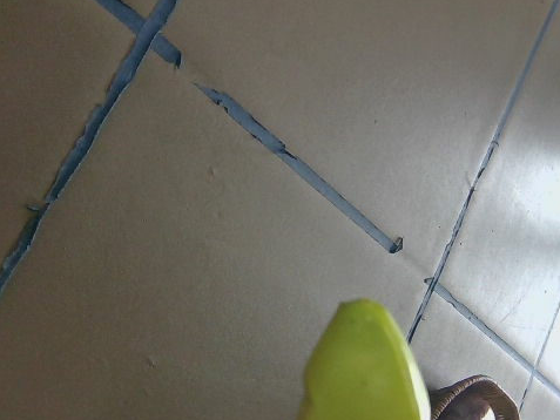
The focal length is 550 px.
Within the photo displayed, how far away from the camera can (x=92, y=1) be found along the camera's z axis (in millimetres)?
281

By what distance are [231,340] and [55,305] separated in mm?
133

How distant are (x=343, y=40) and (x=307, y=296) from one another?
0.200 metres

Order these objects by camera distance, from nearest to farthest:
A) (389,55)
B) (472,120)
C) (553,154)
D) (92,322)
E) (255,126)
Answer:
(92,322) → (255,126) → (389,55) → (472,120) → (553,154)

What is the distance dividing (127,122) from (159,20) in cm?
5.9

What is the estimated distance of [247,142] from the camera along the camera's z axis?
36.6 cm

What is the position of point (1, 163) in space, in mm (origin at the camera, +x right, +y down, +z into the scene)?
(-133, -22, 266)

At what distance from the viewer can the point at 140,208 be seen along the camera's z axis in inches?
12.64

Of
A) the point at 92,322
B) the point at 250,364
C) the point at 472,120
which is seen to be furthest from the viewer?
the point at 472,120

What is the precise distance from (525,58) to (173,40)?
0.463 meters

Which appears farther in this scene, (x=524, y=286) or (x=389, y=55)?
(x=524, y=286)

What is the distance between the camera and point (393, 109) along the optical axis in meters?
0.468

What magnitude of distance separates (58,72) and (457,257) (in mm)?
460

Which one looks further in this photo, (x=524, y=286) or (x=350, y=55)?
(x=524, y=286)

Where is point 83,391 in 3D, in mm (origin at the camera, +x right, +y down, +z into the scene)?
(-113, 105, 318)

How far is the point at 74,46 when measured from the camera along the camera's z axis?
0.279 meters

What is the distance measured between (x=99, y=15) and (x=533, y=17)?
515mm

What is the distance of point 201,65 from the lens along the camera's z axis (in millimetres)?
331

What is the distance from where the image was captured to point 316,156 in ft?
1.359

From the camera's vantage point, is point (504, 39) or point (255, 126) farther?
point (504, 39)

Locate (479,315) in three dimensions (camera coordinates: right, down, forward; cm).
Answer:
(24.7, 13.0, 66.6)

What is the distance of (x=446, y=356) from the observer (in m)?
0.624

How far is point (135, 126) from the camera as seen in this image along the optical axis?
309 mm
